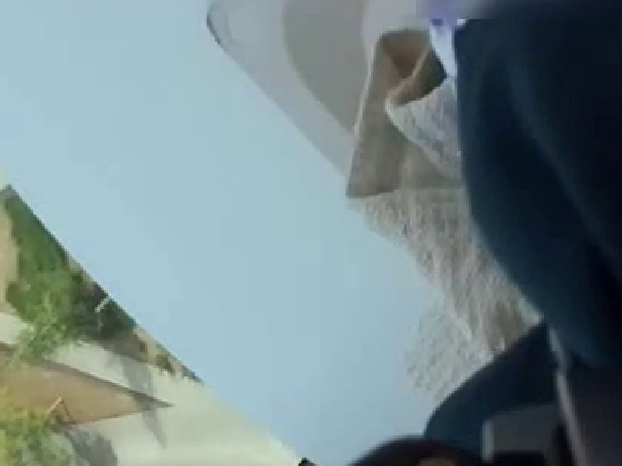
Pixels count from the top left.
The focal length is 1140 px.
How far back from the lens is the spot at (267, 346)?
31.7 inches.
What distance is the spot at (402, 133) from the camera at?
13.0 inches.
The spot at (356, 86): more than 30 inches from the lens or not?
Nope.
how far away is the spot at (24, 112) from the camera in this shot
30.5 inches.
